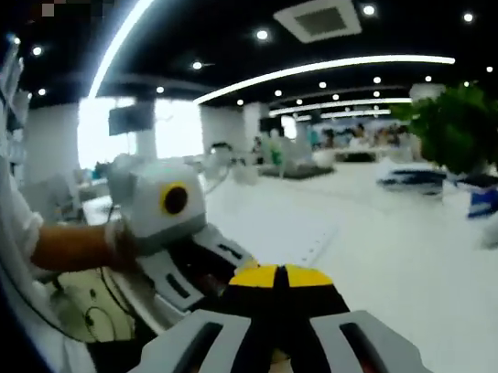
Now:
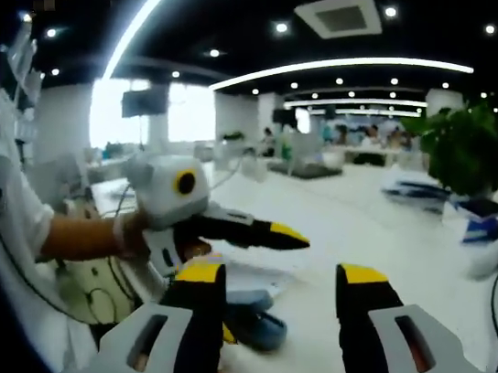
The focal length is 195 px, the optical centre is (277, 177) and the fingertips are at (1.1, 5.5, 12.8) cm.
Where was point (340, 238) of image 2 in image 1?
[342, 226]
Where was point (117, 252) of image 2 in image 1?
[108, 260]
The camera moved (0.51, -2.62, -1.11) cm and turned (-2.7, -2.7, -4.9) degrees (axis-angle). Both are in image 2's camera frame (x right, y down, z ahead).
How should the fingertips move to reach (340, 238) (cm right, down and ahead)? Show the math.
In image 1: (342, 226)
Lens distortion: small
With the camera's turn undone = (342, 226) rotated by (2.7, 2.7, 4.9) degrees = (347, 223)
Shift in y = 223 - 238 = -15 px
Pixels from centre = 223 - 177 = 46 px
Depth = (focal length × move down - pixels from centre × move ahead) / shift = (195 × (-2.62) - 46 × (-1.11)) / (-15) = (-510.9 - (-51.06)) / (-15) = -459.84 / (-15) = 30.7 cm
Right of the camera ≈ 10.6 cm
Down from the camera ≈ 10.3 cm
From the fingertips = (right, down, depth) - fingertips = (10.6, 10.3, 30.7) - (1.1, 5.5, 12.8) = (9.5, 4.8, 17.9) cm
Would closing now pinch that exact spot? no
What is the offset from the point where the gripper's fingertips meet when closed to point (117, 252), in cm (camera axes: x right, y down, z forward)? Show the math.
In image 1: (108, 260)
Lens distortion: too large to triangulate
Depth by eye ≈ 20.1 cm
Right of the camera ≈ -23.9 cm
Down from the camera ≈ 11.3 cm
From the fingertips = (right, down, depth) - fingertips = (-23.9, 11.3, 20.1) - (1.1, 5.5, 12.8) = (-25.0, 5.8, 7.3) cm
Would closing now pinch that exact spot? no
